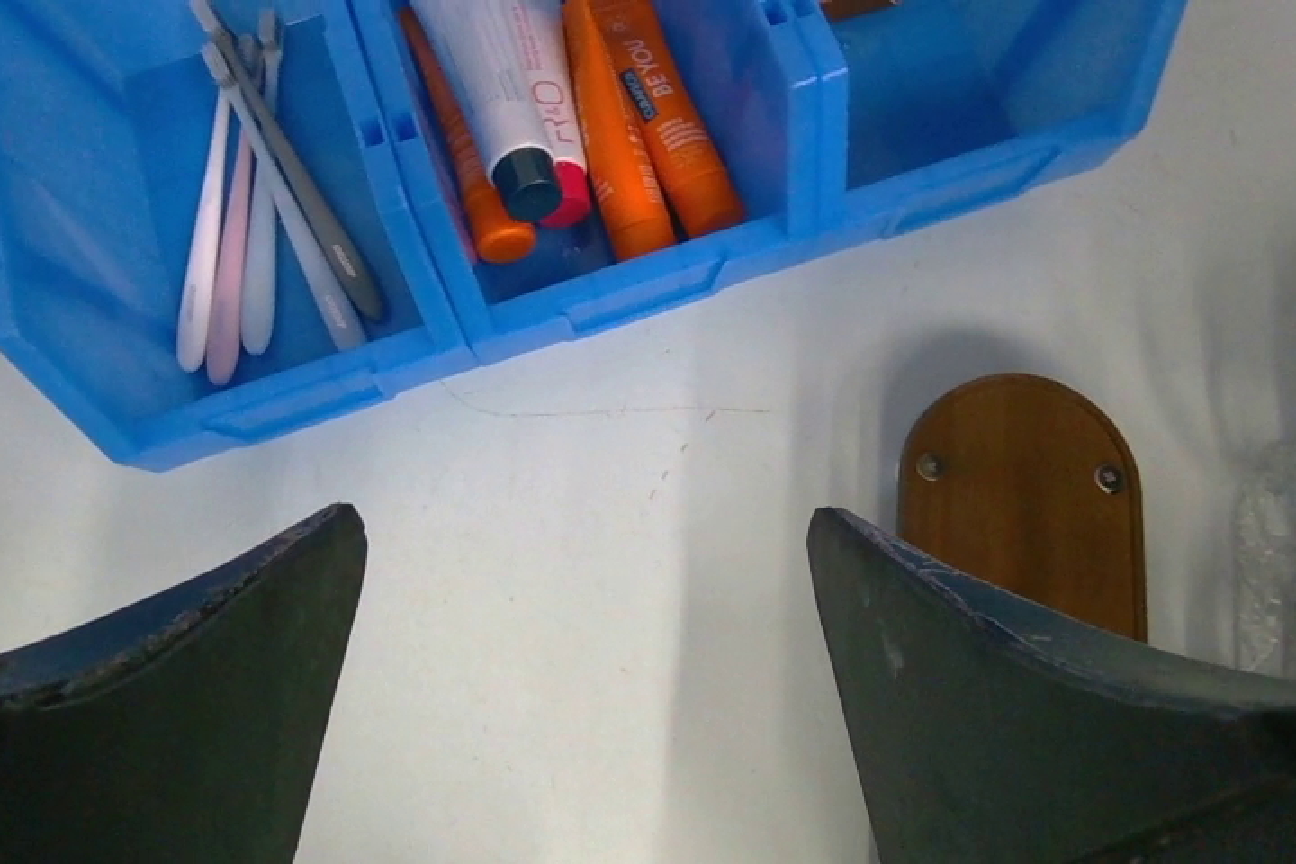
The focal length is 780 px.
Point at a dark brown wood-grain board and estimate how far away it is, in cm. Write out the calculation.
Position in the image: (1017, 517)
Edge pixels: (909, 435), (1142, 531)
Apparent span = sqrt((1142 - 909)^2 + (531 - 435)^2) = 252 px
Actual span ≈ 10.5 cm
Distance = focal length * actual span / apparent span = 780 * 10.5 / 252 = 32.5 cm
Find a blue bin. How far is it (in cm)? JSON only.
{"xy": [80, 81], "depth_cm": 36.9}
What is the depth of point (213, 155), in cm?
38.5
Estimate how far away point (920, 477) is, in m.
0.332
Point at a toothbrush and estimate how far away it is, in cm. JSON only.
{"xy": [341, 319], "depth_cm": 36.4}
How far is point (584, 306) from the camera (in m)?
0.328
